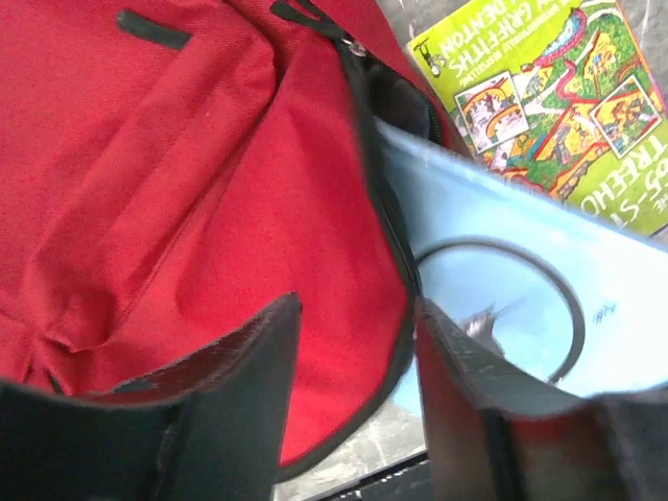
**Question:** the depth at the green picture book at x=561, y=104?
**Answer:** around 0.274 m

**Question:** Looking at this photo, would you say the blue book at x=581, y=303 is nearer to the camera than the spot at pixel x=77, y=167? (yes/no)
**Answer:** yes

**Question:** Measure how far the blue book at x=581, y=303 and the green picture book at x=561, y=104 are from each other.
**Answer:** around 0.148 m

